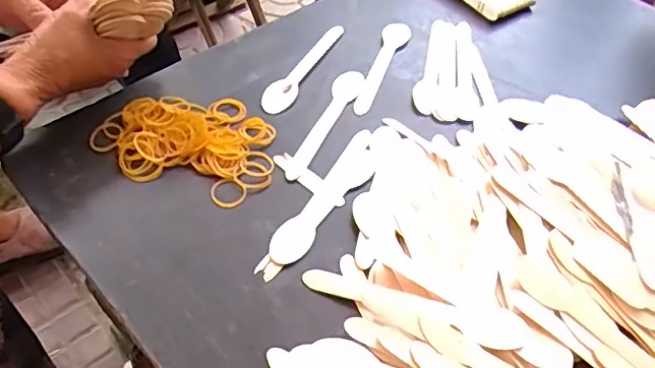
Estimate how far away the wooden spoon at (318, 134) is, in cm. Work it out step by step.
Opposite edges: (359, 72), (285, 177)
True span across the line of sight ≈ 11.8 cm
Span in the image = √((359 − 285)² + (177 − 72)²) = 128 px
Focal length ≈ 570 px
Depth = focal length × true span ÷ span in the image = 570 × 11.8 ÷ 128 = 52.5 cm
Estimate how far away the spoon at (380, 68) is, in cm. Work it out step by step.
Opposite edges: (404, 23), (353, 112)
True span across the line of sight ≈ 10.4 cm
Span in the image = √((404 − 353)² + (112 − 23)²) = 103 px
Depth = focal length × true span ÷ span in the image = 570 × 10.4 ÷ 103 = 57.6 cm
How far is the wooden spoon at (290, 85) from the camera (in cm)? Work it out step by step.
Opposite edges: (262, 108), (344, 30)
True span across the line of sight ≈ 11.3 cm
Span in the image = √((344 − 262)² + (108 − 30)²) = 113 px
Depth = focal length × true span ÷ span in the image = 570 × 11.3 ÷ 113 = 57.0 cm
